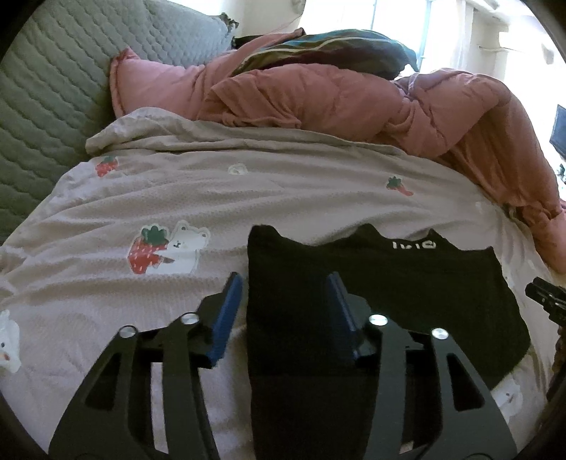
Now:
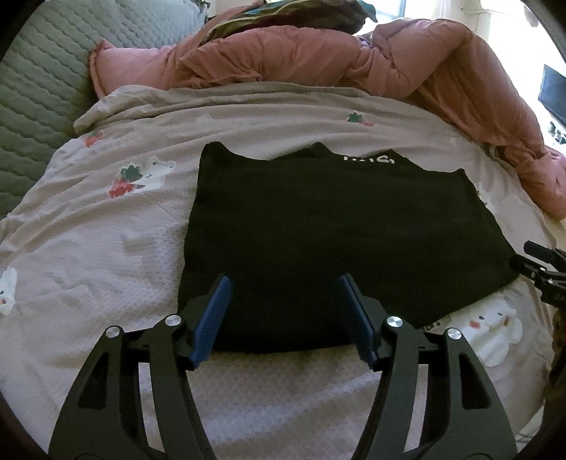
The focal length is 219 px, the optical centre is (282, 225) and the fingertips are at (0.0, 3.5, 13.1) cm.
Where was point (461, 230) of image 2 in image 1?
[489, 324]
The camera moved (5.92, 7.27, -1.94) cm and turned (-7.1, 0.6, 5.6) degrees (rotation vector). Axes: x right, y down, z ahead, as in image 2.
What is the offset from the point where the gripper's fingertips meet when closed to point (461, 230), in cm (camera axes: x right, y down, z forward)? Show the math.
In image 1: (489, 324)
Lens distortion: too large to triangulate
Depth by eye ~ 18.9 cm
Right of the camera ~ 20.7 cm
Down from the camera ~ 0.5 cm
From the fingertips = (right, down, depth) - fingertips = (20.7, 0.5, 18.9) - (0.0, 3.5, 13.1) = (20.7, -3.0, 5.8) cm
Between the fingers? no
